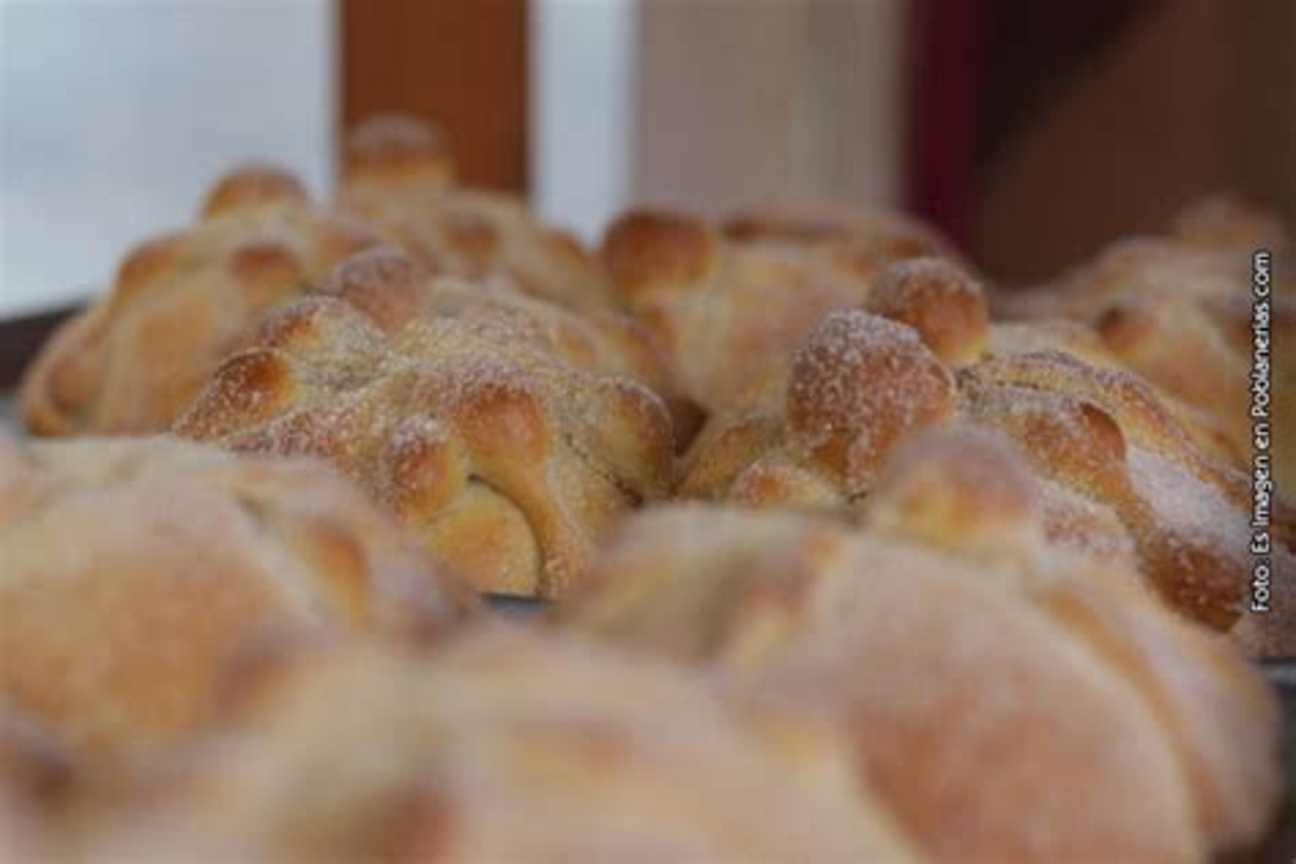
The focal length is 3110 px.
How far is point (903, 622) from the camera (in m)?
0.534
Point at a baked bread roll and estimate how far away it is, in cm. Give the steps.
Position in the image: (455, 414)
Endpoints: (231, 359), (668, 479)
Apparent size = √((668 - 231)² + (479 - 359)²) = 453 px
Real size ≈ 11.0 cm
Depth = focal length · real size / apparent size = 3110 · 11.0 / 453 = 75.5 cm
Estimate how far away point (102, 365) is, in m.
0.956
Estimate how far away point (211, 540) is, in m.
0.551
